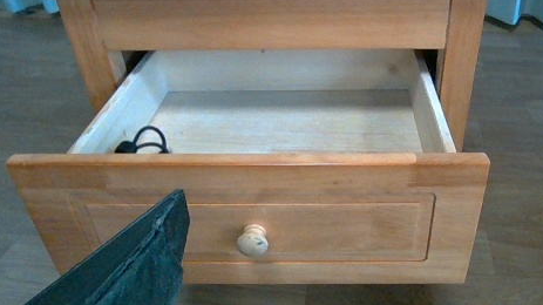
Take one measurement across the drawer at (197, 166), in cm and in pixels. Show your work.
Actual size ≈ 36.7 cm
Edges: (9, 168), (488, 165)
Size in the image = √((488 − 9)² + (168 − 165)²) = 479 px
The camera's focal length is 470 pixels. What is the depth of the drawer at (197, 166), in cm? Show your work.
Depth = focal length × actual size ÷ size in the image = 470 × 36.7 ÷ 479 = 36.0 cm
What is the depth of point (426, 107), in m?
0.51
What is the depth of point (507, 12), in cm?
153.1
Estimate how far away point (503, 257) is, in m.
0.77
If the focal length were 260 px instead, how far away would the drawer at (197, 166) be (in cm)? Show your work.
Depth = focal length × actual size ÷ size in the image = 260 × 36.7 ÷ 479 = 19.9 cm
